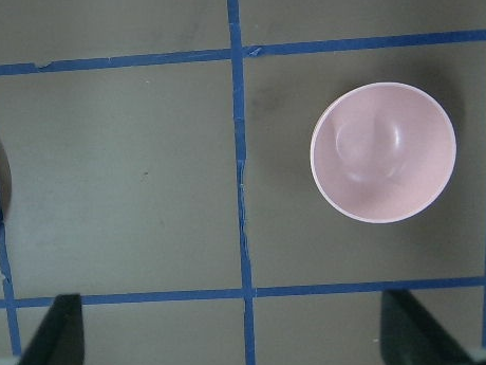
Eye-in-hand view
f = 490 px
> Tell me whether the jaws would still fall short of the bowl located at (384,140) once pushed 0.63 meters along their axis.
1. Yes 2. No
2.
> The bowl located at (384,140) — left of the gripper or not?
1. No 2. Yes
1.
